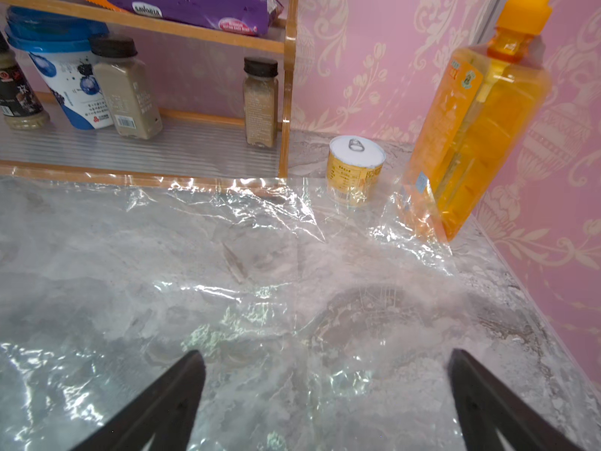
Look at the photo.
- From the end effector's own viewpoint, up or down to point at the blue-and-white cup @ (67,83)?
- up
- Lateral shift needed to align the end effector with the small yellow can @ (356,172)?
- right 1.6 inches
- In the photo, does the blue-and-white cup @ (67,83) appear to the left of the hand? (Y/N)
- Y
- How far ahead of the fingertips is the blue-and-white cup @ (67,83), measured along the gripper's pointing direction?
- about 10.6 inches
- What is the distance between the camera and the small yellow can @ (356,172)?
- about 12.5 inches
